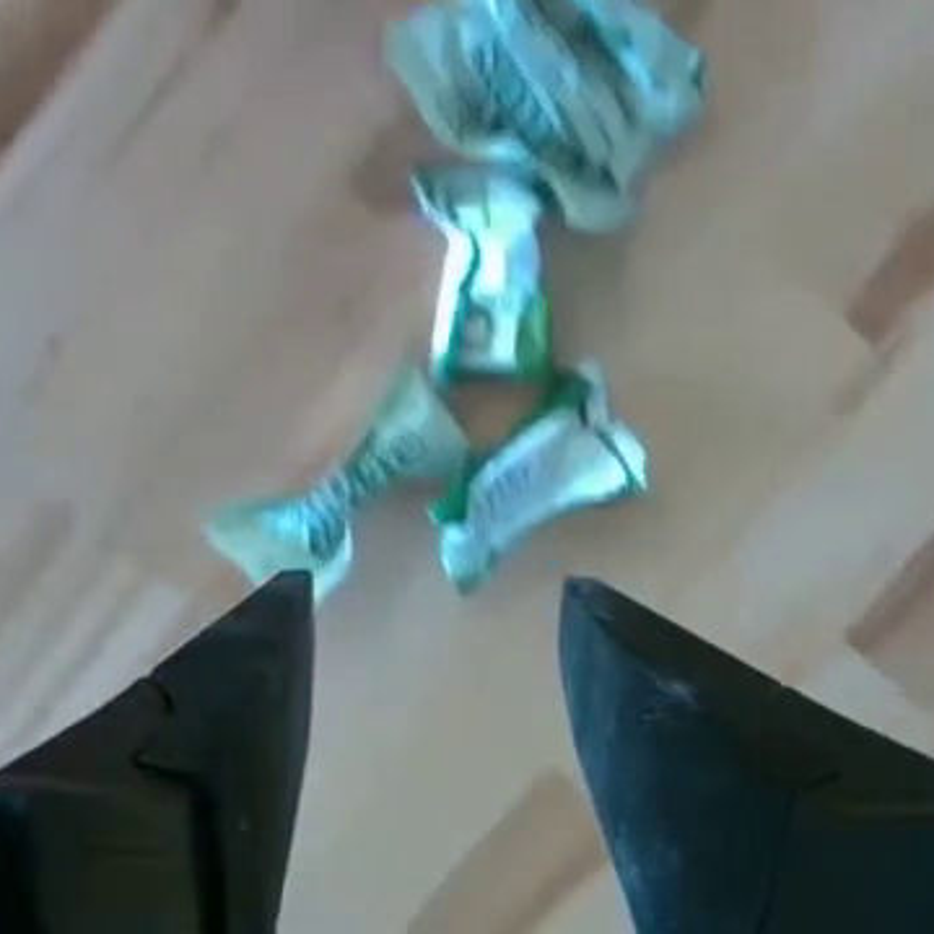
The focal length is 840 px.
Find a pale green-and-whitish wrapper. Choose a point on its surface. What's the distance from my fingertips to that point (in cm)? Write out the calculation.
Where the fingertips would meet: pixel (450, 622), depth ≈ 11.0 cm
Pale green-and-whitish wrapper: pixel (276, 535), depth ≈ 18.0 cm
Ahead = object depth − fingertip depth = 18.0 − 11.0 = 7.0 cm
Right of the fingertips ≈ -3.1 cm
Down from the fingertips ≈ -0.6 cm
Straight-line distance = √(ahead² + right² + down²) = √(7.0² + (-3.1)² + (-0.6)²) = 7.7 cm
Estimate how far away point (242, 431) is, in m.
0.186
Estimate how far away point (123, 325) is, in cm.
18.0
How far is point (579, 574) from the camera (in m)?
0.200
